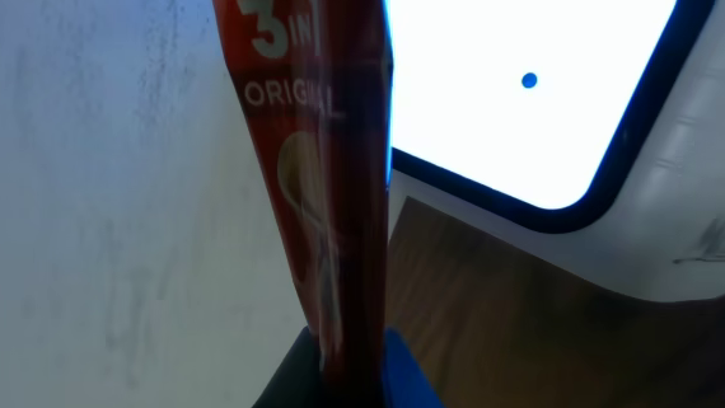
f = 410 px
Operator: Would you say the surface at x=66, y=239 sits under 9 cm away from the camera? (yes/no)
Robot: no
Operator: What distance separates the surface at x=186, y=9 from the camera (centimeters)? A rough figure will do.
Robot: approximately 15 cm
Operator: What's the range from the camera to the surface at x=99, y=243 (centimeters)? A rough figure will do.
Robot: approximately 18 cm
